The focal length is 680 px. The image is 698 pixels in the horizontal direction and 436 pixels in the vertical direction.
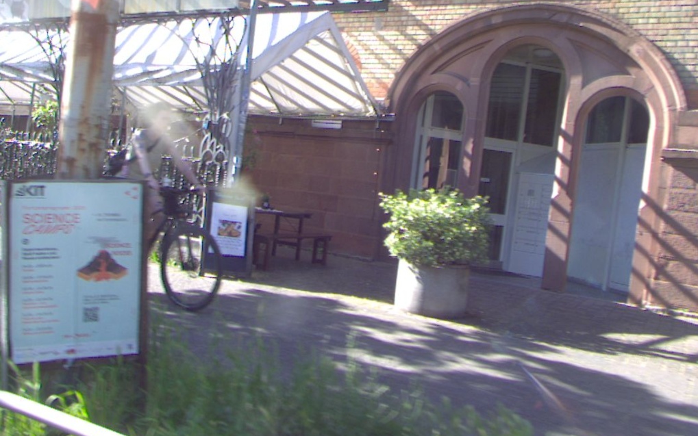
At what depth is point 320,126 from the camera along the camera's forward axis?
12323 mm

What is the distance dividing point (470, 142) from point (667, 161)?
9.29 feet

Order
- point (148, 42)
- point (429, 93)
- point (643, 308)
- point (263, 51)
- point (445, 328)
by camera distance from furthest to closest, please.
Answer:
point (429, 93), point (148, 42), point (643, 308), point (263, 51), point (445, 328)

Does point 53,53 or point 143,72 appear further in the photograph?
point 53,53

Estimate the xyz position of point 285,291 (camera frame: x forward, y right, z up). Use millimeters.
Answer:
(7288, -684, -771)

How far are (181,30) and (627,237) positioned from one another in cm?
773

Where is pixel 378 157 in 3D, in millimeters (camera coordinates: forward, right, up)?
(11412, 487, 984)

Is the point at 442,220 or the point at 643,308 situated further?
the point at 643,308

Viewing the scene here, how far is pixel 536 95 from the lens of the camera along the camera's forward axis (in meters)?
13.8

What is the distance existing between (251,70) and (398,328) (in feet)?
12.6

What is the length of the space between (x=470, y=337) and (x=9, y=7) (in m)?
8.51

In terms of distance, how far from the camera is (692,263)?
9163mm

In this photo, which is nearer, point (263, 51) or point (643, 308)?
point (263, 51)

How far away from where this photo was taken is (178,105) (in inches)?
529

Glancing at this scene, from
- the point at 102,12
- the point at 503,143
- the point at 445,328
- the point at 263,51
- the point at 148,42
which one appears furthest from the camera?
the point at 503,143

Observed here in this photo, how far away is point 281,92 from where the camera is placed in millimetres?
11772

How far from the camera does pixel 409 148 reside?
37.6 ft

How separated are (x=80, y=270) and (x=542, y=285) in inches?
322

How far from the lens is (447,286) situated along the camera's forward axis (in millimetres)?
6780

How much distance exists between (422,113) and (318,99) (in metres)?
1.84

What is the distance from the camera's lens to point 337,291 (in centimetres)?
780

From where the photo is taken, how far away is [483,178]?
12.7 meters

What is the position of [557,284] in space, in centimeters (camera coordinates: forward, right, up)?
(1020, 307, -95)
